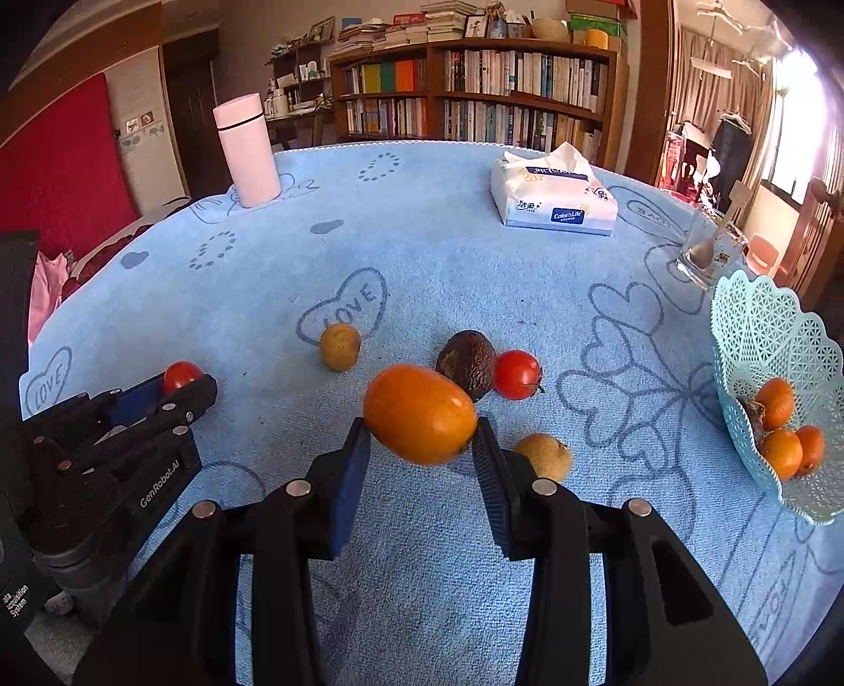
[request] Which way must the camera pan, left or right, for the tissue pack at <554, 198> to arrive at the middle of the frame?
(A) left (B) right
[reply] B
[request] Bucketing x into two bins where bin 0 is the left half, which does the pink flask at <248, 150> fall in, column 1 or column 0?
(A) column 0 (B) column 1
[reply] A
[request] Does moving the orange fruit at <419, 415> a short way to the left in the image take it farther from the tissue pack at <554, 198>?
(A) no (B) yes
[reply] B
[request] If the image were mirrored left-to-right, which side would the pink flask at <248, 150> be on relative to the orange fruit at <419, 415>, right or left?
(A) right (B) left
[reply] A
